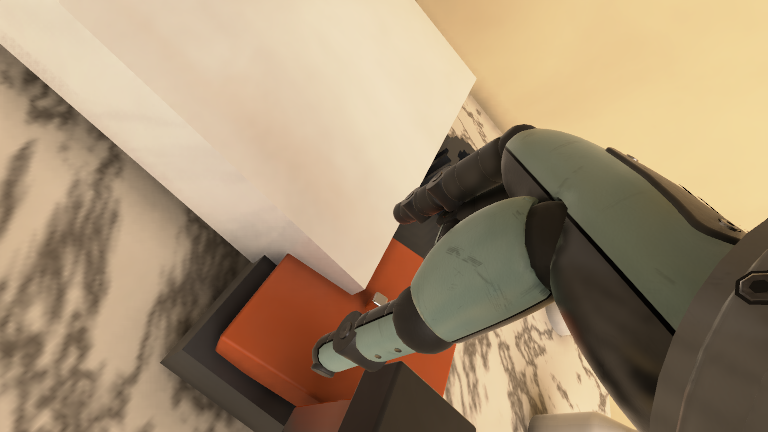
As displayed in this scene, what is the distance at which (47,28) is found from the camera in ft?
0.69

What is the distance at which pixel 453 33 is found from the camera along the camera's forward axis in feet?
2.39

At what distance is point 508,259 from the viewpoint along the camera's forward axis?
0.245ft

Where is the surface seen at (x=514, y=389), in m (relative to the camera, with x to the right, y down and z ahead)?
(0.166, 0.220, 0.474)

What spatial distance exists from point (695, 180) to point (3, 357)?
3.232 ft

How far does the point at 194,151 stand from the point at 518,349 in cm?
47.4

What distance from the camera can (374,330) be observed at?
105 millimetres

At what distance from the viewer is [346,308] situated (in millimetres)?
252

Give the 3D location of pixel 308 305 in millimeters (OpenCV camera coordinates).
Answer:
(-49, 58, 240)

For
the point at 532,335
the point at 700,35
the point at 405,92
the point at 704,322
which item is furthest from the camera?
the point at 700,35

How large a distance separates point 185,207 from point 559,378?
1.809ft

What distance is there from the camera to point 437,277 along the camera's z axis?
0.09 m

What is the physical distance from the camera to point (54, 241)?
233 millimetres

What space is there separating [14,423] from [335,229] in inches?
7.70

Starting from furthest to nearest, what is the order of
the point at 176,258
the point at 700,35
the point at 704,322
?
1. the point at 700,35
2. the point at 176,258
3. the point at 704,322

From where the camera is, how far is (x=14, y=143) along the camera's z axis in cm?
24.0

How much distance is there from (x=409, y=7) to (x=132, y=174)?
40.3 cm

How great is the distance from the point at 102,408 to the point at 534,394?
0.48 meters

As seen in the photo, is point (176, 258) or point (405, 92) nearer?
point (176, 258)

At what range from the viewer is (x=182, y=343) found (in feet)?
0.76

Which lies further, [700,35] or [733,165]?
[733,165]

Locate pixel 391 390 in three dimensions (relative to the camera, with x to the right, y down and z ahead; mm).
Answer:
(3, 66, 140)

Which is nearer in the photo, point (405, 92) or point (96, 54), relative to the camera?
point (96, 54)
